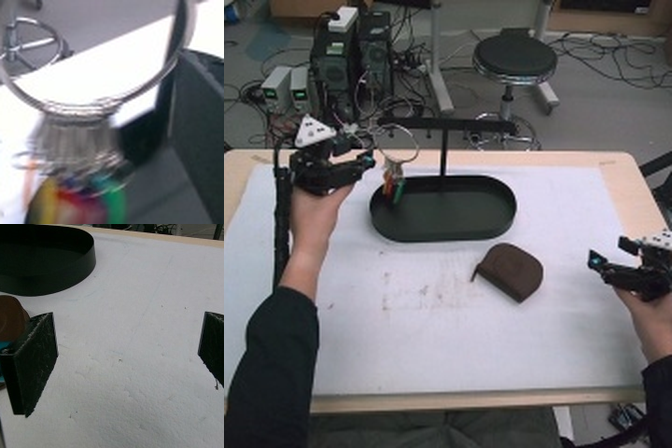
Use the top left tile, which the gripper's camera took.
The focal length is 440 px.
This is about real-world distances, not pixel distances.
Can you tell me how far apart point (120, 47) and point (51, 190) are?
0.857 ft

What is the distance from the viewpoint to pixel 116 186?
235 millimetres

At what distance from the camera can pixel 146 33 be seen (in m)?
0.492

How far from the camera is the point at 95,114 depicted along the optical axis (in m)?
0.211

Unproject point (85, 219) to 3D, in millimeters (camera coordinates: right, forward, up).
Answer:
(-15, 235, -56)

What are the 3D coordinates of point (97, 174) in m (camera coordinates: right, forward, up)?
(-0.008, 0.230, -0.032)

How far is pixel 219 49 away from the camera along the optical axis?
1.505 feet

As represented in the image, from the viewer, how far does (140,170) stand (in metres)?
0.325

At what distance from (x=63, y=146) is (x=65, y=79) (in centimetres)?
20.5

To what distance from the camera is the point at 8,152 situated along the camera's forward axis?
33.1 centimetres

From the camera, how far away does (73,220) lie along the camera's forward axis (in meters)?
0.235

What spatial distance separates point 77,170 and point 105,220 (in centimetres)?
3.2

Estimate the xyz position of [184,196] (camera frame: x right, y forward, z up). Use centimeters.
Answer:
(4.8, 31.3, -5.7)

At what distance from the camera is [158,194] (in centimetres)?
31.1

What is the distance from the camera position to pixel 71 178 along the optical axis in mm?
230
